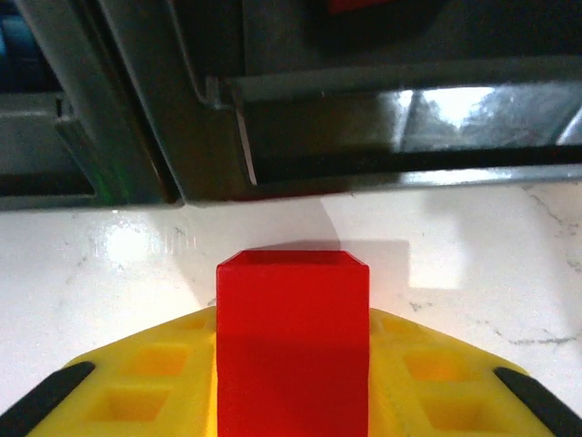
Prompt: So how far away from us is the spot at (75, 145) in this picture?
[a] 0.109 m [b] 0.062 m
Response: b

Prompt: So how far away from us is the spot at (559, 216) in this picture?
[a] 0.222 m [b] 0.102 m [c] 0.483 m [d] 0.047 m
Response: b

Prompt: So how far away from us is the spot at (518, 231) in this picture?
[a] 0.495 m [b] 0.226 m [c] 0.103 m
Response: c

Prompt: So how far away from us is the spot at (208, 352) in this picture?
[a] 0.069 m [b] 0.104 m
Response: a

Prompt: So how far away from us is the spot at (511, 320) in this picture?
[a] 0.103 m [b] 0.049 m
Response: a

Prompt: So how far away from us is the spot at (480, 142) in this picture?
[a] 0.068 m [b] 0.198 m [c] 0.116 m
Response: a

